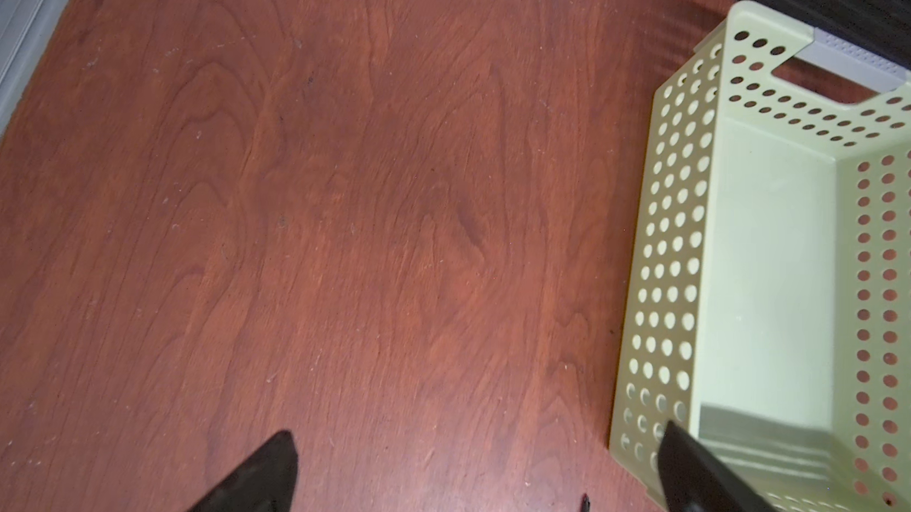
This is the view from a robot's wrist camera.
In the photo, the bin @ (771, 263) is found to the right of the gripper.
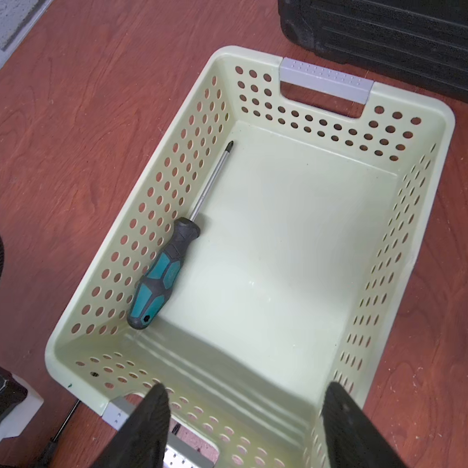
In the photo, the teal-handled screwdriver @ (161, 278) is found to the left of the gripper.
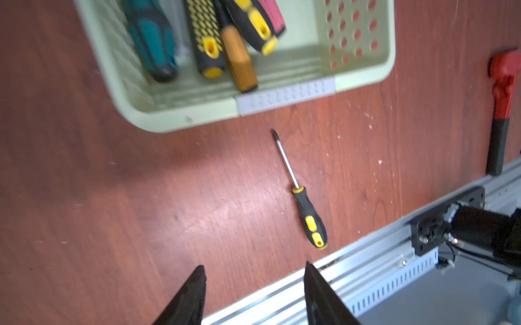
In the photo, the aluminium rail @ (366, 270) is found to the right of the gripper.
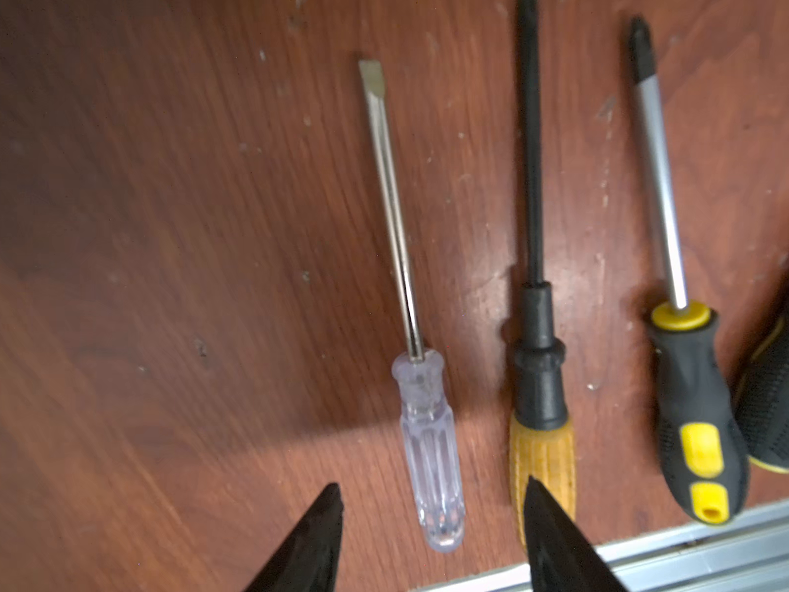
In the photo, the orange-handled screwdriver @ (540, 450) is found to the right of the gripper.
